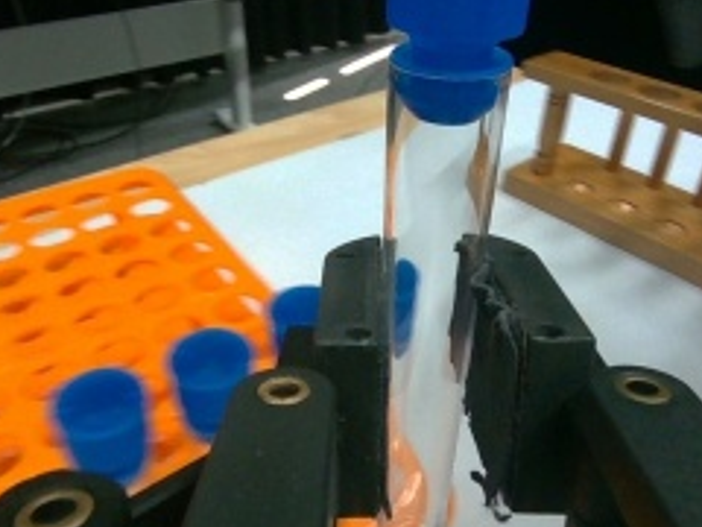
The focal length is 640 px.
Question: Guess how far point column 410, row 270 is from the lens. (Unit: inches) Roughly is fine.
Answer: 3 in.

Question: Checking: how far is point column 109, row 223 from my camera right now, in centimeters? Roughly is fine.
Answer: 30 cm.

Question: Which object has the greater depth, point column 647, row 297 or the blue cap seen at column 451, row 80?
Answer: Point column 647, row 297.

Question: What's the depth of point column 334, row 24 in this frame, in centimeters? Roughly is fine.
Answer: 250 cm.

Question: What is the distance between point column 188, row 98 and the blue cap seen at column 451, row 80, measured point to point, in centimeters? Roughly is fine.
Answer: 224 cm.

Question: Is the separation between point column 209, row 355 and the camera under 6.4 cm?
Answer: No.

